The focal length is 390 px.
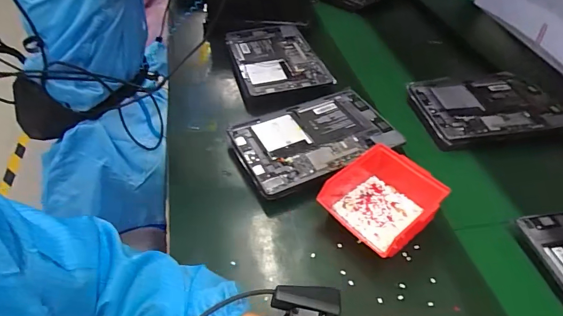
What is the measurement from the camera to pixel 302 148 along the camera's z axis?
61.8 cm

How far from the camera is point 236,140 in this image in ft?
2.082

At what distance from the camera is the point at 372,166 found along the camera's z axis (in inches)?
23.51

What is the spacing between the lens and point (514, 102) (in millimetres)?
735

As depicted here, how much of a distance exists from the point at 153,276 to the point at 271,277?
5.85 inches

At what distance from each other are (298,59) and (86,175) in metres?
0.501

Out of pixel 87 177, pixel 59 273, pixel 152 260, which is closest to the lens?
pixel 59 273

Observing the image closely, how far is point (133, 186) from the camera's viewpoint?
0.789 meters

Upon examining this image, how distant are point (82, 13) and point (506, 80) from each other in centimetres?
78.7

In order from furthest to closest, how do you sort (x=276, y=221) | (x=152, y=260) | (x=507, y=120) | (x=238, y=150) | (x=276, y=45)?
(x=276, y=45) → (x=507, y=120) → (x=238, y=150) → (x=276, y=221) → (x=152, y=260)

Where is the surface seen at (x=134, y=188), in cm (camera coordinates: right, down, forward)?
(-30.3, 6.4, 79.2)

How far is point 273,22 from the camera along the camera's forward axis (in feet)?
3.016

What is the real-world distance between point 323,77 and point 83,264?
55.4cm

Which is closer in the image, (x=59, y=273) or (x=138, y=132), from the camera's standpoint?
(x=59, y=273)

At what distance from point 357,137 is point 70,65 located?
49.5cm

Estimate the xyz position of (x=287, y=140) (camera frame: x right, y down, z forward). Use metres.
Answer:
(0.011, -0.029, 0.628)

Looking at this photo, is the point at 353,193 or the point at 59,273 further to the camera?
the point at 353,193

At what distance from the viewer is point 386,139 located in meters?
0.630

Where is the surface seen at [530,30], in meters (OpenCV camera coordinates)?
(0.479, -0.246, 0.746)

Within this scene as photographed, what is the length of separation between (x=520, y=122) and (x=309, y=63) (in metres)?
0.406

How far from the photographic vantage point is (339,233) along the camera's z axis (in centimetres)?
52.9

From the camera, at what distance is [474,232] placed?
55.2 cm
